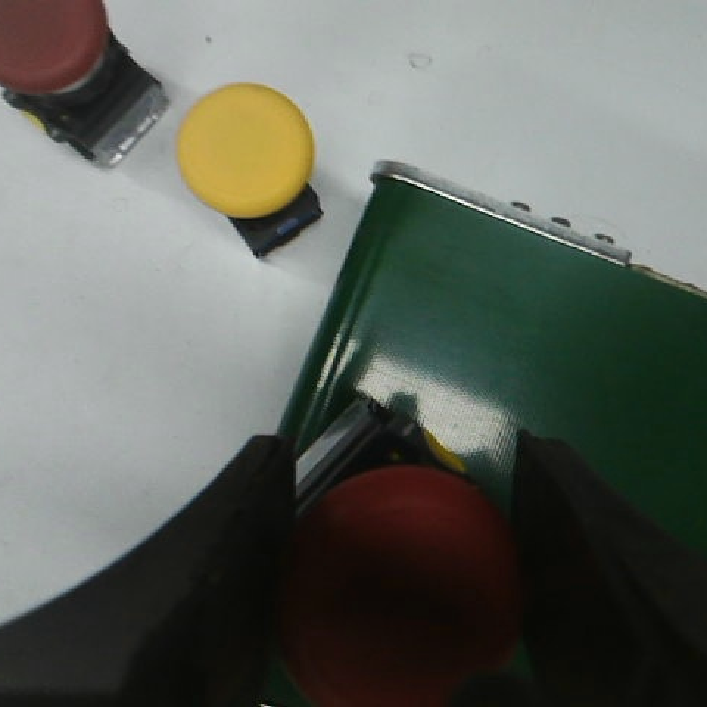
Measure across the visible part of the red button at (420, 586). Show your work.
Real size: about 3.6 cm
Edge pixels: (280, 586), (519, 586)
Apparent size = 519 - 280 = 239 px
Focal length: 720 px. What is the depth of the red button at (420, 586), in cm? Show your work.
Distance from the camera = focal length * real size / apparent size = 720 * 3.6 / 239 = 10.8 cm
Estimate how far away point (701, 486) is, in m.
0.215
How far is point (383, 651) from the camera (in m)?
0.106
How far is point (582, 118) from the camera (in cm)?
29.2
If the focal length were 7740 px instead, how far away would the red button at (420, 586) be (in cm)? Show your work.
Distance from the camera = focal length * real size / apparent size = 7740 * 3.6 / 239 = 116.6 cm
